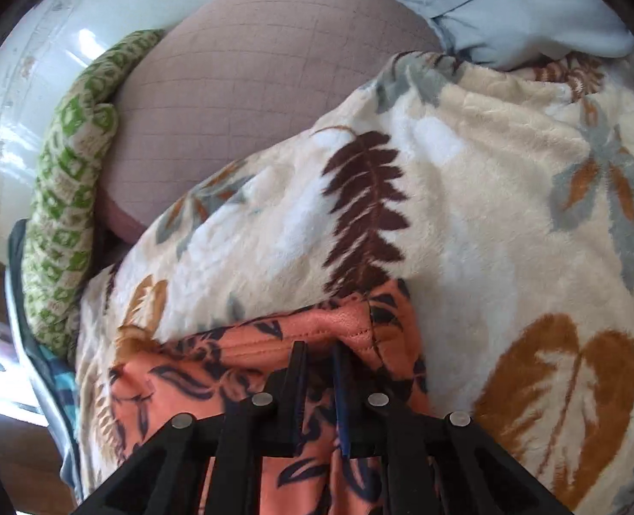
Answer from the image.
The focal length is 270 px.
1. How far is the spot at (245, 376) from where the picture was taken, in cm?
11.9 cm
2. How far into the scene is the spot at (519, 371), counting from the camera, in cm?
8.8 cm
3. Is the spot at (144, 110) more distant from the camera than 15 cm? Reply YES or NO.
YES
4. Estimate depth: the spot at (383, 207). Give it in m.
0.160 m
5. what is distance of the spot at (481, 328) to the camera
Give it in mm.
106 mm
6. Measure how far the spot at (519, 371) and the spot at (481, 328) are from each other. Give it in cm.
3.0 cm
